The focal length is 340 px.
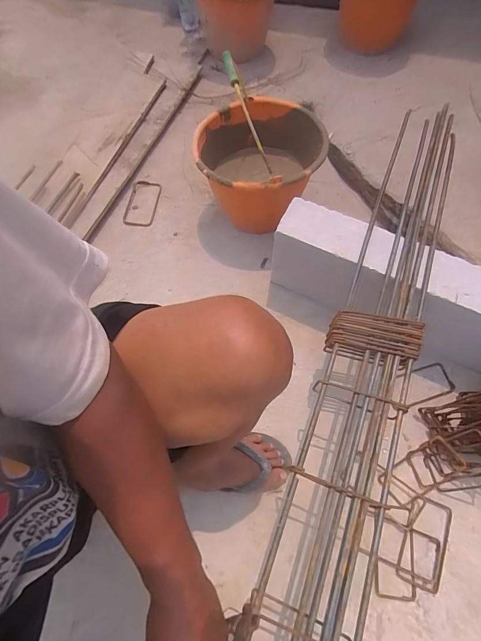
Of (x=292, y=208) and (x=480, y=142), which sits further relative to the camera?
(x=480, y=142)

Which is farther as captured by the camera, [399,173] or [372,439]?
[399,173]

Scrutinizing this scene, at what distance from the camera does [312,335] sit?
0.851 metres

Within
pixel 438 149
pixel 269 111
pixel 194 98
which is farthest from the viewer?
pixel 194 98

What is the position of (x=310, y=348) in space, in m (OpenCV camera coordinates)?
(0.171, 0.068, 0.837)

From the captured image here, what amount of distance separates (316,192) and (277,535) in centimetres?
92.0

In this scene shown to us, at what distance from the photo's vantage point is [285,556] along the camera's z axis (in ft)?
2.167

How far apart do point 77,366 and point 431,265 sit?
26.16 inches

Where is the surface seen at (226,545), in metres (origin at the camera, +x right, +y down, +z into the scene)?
(-0.027, 0.445, 0.677)

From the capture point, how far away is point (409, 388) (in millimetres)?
799

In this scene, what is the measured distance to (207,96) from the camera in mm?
1359

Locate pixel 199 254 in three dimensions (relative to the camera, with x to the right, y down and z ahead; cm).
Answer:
(-11.9, -19.0, 98.4)

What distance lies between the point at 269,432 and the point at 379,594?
1.167 ft

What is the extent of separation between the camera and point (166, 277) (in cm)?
98.2

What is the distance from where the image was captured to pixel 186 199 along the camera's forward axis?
3.588 ft

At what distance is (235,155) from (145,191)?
1.020 feet

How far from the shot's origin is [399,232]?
70.0 centimetres

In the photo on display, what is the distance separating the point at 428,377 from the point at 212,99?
128.0cm

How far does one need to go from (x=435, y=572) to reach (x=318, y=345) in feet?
1.615

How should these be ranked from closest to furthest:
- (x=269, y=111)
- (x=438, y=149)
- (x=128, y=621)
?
(x=128, y=621)
(x=438, y=149)
(x=269, y=111)

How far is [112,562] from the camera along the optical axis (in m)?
0.658

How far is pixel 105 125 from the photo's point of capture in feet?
4.042

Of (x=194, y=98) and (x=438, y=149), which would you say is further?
(x=194, y=98)
